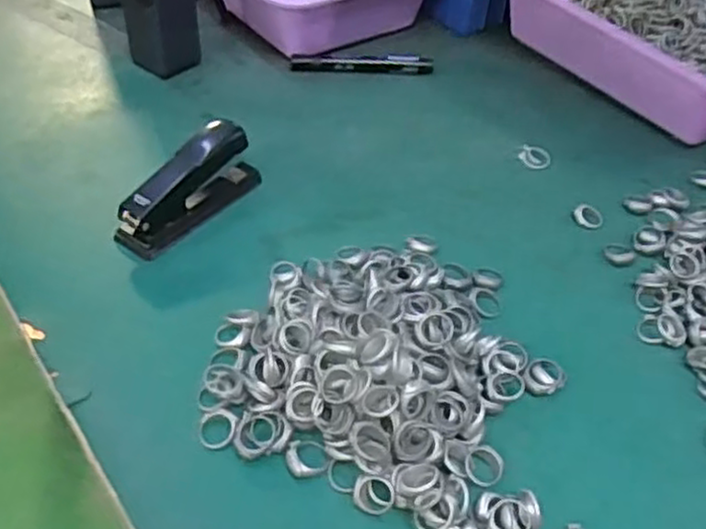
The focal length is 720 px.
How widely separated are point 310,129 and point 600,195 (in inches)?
10.32

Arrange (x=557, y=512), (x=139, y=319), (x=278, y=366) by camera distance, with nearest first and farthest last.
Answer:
(x=557, y=512) → (x=278, y=366) → (x=139, y=319)

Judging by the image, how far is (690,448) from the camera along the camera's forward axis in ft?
1.41

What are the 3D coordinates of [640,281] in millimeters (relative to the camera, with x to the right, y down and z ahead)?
(211, 12, 532)

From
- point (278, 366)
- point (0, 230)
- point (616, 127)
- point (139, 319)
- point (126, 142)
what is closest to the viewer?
point (278, 366)

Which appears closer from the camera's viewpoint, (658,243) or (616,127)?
(658,243)

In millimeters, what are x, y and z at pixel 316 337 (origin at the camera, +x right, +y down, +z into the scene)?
(-23, 46, 457)

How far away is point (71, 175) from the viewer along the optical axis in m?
0.60

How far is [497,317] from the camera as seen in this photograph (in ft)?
1.65

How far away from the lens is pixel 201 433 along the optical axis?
42.4cm

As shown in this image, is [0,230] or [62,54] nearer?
[0,230]

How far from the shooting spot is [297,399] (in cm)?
42.7

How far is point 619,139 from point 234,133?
1.192ft

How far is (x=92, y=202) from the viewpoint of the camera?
0.58 m

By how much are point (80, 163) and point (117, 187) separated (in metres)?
0.05

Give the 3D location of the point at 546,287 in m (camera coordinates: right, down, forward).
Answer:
(0.140, 0.017, 0.525)

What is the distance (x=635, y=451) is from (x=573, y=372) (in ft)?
0.20

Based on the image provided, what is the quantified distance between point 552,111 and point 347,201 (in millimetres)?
252

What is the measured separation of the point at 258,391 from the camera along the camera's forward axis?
1.420 ft

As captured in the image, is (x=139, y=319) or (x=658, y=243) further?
(x=658, y=243)

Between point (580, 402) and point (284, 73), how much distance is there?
449mm

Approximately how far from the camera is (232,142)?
0.56 m

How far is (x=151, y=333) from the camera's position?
0.48 meters
